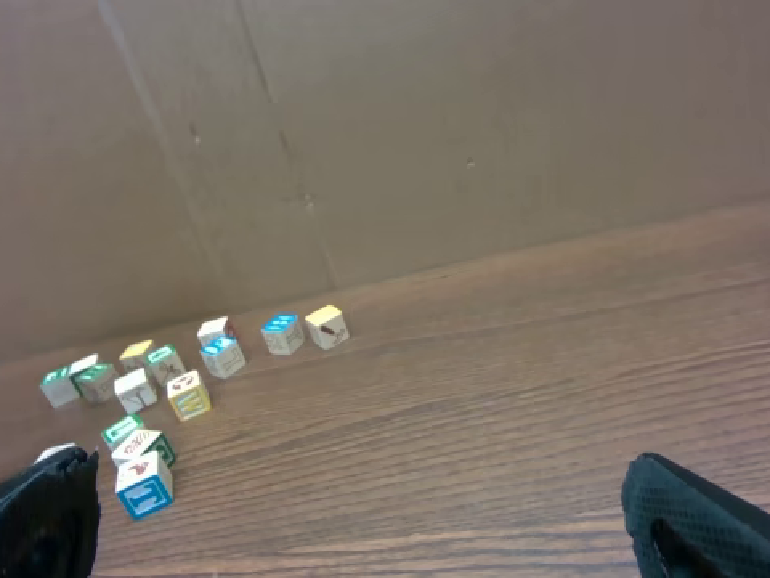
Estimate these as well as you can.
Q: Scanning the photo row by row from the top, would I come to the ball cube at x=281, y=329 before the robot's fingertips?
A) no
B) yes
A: B)
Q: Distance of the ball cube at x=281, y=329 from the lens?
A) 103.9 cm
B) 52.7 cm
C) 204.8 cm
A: B)
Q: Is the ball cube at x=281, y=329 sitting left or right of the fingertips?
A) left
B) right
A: A)
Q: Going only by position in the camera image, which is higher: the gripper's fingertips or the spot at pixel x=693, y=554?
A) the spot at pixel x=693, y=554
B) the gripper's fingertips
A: B)
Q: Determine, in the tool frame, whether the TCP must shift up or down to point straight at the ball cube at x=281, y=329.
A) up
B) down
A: B)
